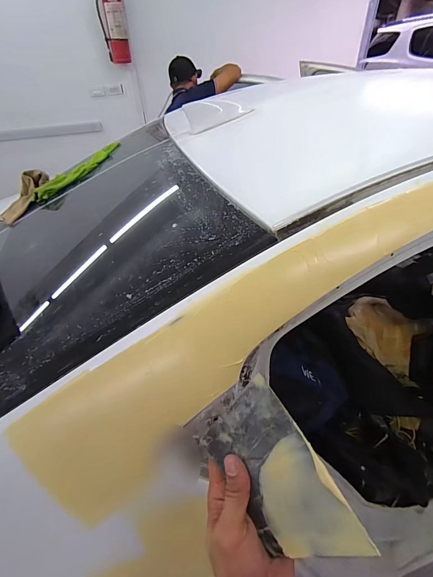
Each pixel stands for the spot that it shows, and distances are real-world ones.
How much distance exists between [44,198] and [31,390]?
72.1 cm

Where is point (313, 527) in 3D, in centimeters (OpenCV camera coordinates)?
(7.7, 18.9, 24.6)

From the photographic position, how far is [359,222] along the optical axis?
0.426 metres

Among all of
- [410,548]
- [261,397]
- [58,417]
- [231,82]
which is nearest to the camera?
[261,397]

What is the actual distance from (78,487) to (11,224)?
819mm

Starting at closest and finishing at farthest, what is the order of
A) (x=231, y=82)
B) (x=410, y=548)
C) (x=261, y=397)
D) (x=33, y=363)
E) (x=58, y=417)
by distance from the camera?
(x=261, y=397) → (x=58, y=417) → (x=33, y=363) → (x=410, y=548) → (x=231, y=82)

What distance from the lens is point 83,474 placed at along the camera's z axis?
43.1 cm

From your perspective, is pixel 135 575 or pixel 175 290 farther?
pixel 135 575

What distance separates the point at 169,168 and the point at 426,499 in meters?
1.318

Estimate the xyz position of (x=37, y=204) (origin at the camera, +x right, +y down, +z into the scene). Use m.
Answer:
(-0.588, -0.275, 1.014)

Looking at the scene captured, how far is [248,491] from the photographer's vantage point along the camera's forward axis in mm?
275

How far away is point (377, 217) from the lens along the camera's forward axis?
0.427 meters

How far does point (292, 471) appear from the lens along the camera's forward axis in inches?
10.14

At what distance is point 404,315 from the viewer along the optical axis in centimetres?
119.7

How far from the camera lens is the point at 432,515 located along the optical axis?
40.44 inches

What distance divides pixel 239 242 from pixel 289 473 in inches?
11.86

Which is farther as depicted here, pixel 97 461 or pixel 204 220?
pixel 204 220

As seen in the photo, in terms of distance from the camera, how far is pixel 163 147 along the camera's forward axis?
0.835 m

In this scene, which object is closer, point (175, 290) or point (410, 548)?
point (175, 290)

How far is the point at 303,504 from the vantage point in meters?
0.251

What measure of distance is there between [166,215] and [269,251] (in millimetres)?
226

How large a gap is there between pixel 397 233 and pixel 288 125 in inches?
15.73

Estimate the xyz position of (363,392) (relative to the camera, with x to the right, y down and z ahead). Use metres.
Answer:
(0.481, 0.341, 1.014)
